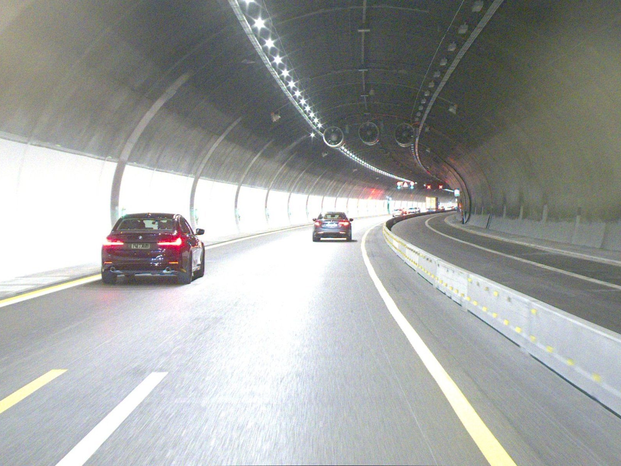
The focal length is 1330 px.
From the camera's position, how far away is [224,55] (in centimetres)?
4376

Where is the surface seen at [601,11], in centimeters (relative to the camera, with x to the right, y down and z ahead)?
(739, -559, 3369)

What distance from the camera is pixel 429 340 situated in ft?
51.1

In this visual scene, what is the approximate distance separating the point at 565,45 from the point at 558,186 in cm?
2265

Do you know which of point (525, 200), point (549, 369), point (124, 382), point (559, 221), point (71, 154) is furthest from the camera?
point (525, 200)

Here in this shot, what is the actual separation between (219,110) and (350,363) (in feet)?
135

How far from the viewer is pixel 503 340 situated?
15.5 meters

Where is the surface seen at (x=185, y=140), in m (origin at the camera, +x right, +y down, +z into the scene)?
(-4.85, -3.57, 51.55)

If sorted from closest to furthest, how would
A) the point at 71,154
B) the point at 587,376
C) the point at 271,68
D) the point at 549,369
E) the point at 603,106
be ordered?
1. the point at 587,376
2. the point at 549,369
3. the point at 71,154
4. the point at 603,106
5. the point at 271,68

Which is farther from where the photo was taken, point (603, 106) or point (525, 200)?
point (525, 200)

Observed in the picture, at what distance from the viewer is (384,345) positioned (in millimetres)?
14987

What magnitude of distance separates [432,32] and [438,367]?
123 feet

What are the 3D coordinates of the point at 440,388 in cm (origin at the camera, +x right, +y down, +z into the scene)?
(111, 132, 1137)

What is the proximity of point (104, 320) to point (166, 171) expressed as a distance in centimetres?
3257

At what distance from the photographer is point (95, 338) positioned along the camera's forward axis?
15.9m

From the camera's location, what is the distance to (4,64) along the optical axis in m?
25.0

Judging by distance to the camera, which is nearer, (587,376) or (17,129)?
(587,376)

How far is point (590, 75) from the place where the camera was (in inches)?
1636

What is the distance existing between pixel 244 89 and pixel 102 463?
151 ft

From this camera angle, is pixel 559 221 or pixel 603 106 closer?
pixel 603 106

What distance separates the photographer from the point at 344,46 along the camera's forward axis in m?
53.8

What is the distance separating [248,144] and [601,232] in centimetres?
2571

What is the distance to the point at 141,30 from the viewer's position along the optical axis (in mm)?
32159
